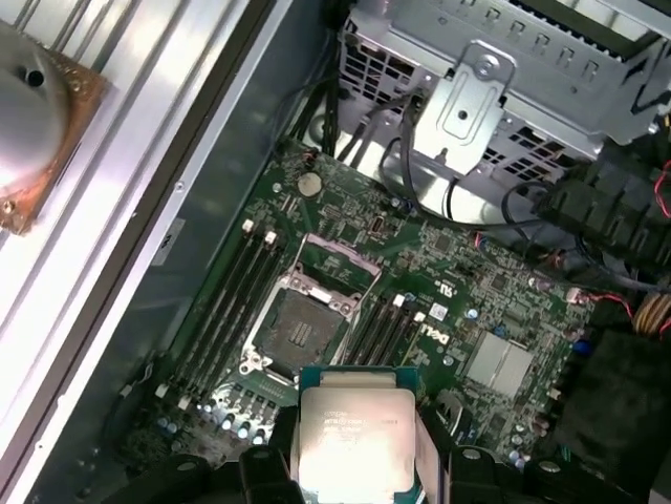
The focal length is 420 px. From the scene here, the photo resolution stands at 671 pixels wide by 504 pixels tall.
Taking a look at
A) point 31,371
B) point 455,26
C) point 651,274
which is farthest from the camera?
point 31,371

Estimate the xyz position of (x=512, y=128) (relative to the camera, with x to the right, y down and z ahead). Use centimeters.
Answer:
(12.7, -9.2, 29.5)

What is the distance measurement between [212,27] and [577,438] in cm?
45.4

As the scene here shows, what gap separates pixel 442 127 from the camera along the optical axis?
274mm

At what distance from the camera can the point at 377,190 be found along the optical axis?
0.355 metres

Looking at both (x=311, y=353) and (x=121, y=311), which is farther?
(x=311, y=353)

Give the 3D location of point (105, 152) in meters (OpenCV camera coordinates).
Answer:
(-0.205, -0.094, 0.369)

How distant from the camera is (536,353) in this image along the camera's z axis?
1.156ft

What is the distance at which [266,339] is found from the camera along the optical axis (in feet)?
1.128

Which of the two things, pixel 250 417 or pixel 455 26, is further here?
pixel 250 417

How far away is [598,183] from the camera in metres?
0.281

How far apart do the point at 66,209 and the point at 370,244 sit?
271 mm

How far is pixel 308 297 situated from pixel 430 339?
0.356 ft

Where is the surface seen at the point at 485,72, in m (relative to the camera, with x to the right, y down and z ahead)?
(0.102, -0.124, 0.277)

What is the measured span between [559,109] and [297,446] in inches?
10.59

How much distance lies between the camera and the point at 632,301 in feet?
1.025

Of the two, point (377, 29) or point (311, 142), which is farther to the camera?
point (311, 142)

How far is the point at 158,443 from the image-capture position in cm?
34.0

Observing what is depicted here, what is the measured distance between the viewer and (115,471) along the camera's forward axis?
288 millimetres

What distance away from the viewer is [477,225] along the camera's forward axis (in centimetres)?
34.6

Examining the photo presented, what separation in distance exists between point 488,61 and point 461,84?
24 mm

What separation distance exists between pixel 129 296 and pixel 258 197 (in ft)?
0.565

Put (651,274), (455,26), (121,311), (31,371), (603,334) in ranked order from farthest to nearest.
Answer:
(31,371) → (603,334) → (651,274) → (455,26) → (121,311)
